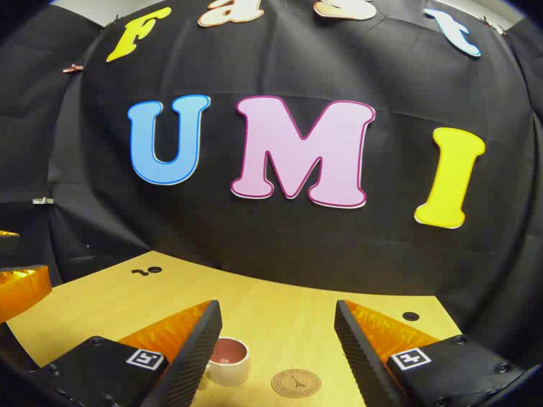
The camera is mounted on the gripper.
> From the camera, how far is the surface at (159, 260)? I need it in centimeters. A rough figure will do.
~83 centimeters.
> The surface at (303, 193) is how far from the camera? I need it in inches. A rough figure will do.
~24 inches.
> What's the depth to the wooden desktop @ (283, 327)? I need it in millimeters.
~484 millimeters.
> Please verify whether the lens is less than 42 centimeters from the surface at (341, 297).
No.
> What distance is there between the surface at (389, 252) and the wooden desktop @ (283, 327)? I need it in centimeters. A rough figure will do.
~38 centimeters.
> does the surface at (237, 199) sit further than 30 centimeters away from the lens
Yes.
